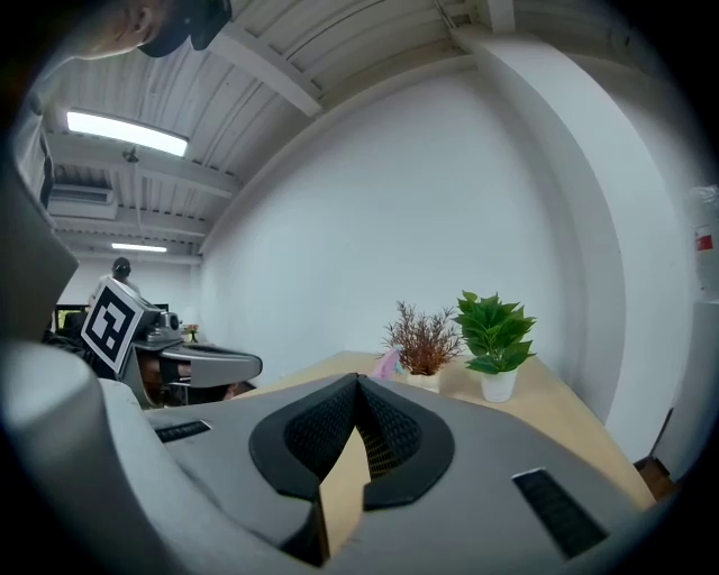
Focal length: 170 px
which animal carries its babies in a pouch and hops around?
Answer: a kangaroo
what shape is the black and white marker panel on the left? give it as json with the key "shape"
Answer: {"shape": "square"}
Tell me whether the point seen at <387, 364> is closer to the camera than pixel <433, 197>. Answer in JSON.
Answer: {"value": true}
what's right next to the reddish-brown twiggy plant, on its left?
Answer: a pink object
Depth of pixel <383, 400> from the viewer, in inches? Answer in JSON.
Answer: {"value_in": 3.1}
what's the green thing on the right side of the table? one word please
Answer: plant
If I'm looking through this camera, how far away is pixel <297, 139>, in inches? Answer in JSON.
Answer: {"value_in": 54.8}
